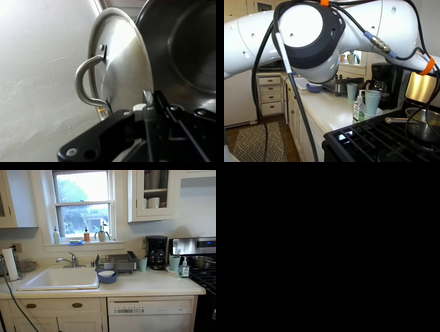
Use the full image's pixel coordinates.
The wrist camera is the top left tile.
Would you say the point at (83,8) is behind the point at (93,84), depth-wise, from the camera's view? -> yes
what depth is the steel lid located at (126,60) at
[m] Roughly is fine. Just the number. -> 0.21
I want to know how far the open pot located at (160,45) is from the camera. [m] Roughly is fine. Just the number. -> 0.31
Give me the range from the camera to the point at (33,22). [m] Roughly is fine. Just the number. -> 0.44
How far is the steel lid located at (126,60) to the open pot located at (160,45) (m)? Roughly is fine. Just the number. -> 0.14
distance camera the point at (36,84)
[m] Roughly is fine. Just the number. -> 0.39
